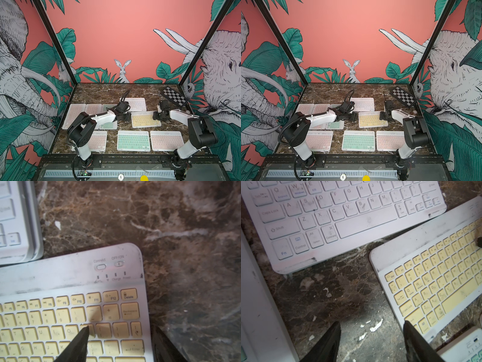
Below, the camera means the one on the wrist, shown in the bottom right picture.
Is the white keypad seen at (338, 211) left or right of the robot hand?
A: right
B: left
=> B
wrist view, fingers at the white keypad seen at (338, 211), up or down?
A: down
B: up
=> B
What's the approach distance from the fingertips to the white keypad seen at (338, 211)?
A: 3.1 inches
B: 1.8 inches
=> A
